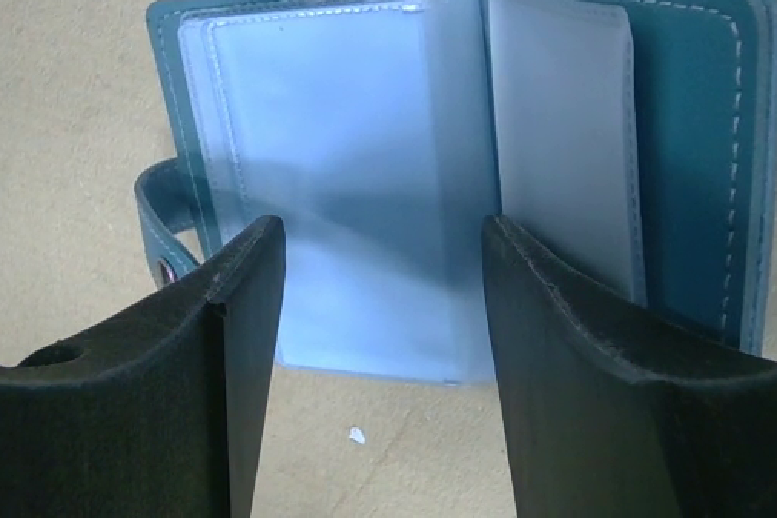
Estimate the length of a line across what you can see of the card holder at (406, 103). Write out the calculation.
Real span ≈ 13.5 cm
Edges: (179, 154), (772, 192)
Span in pixels = √((772 − 179)² + (192 − 154)²) = 594 px
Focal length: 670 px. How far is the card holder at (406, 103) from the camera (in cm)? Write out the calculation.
Depth = focal length × real span / span in pixels = 670 × 13.5 / 594 = 15.2 cm
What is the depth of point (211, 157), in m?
0.168
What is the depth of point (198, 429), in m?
0.082
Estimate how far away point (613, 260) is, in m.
0.129
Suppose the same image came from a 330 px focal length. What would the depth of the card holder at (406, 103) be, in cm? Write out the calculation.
Depth = focal length × real span / span in pixels = 330 × 13.5 / 594 = 7.5 cm
